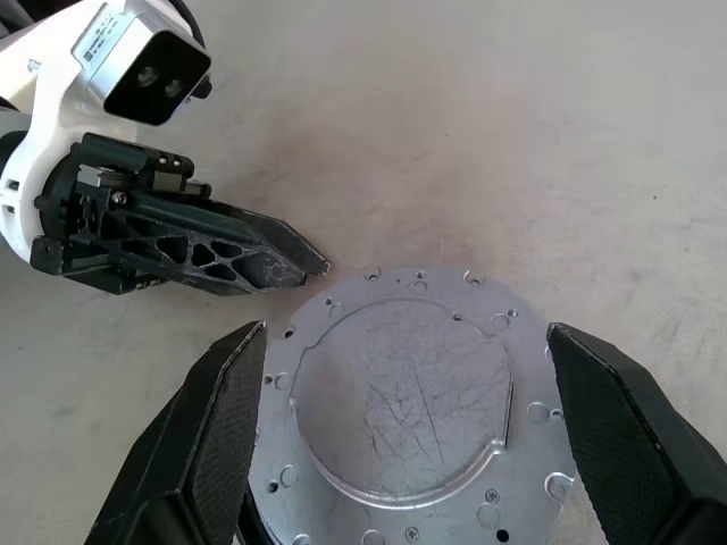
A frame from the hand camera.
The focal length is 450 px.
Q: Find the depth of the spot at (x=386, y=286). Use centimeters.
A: Estimated at 12.7 cm.
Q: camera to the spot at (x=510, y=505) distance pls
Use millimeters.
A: Looks like 89 mm.
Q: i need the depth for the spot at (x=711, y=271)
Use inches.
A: Roughly 6.6 in.
